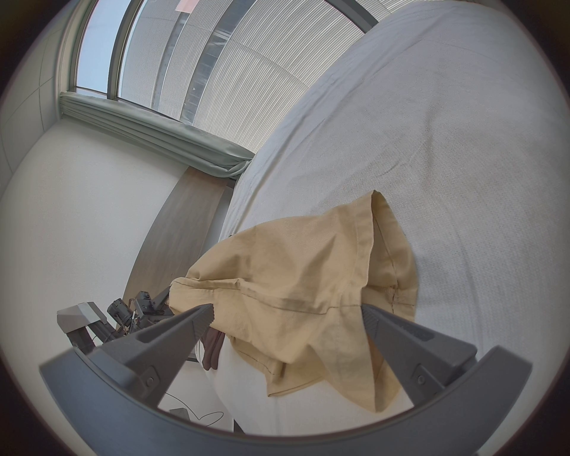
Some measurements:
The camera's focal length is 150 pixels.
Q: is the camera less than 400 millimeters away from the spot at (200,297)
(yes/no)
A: Yes.
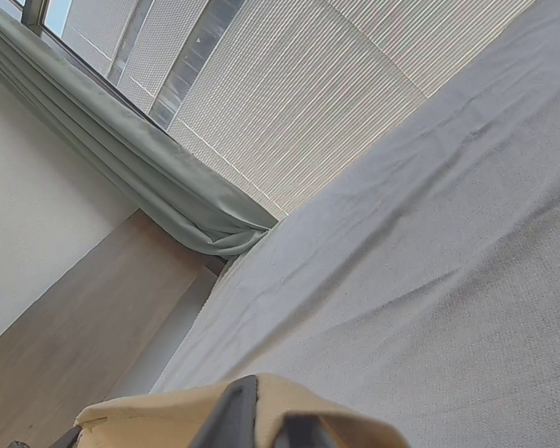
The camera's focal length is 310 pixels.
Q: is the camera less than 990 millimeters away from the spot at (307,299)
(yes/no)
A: Yes.
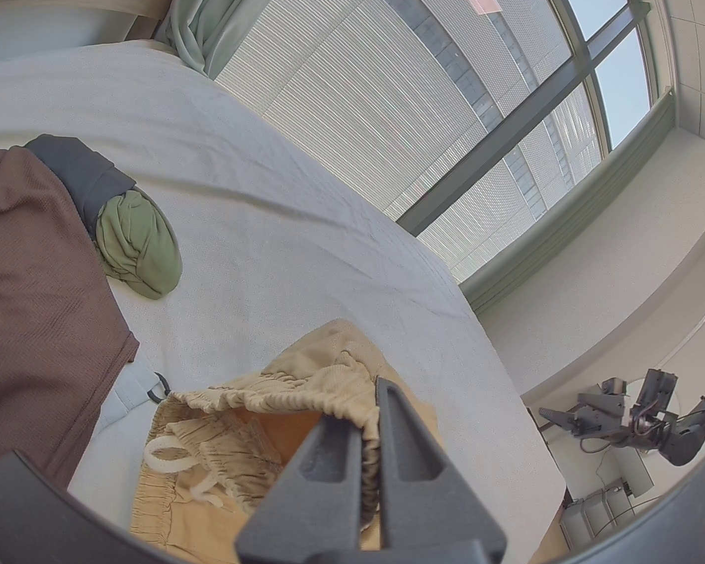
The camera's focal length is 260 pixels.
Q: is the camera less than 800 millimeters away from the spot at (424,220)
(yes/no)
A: No.
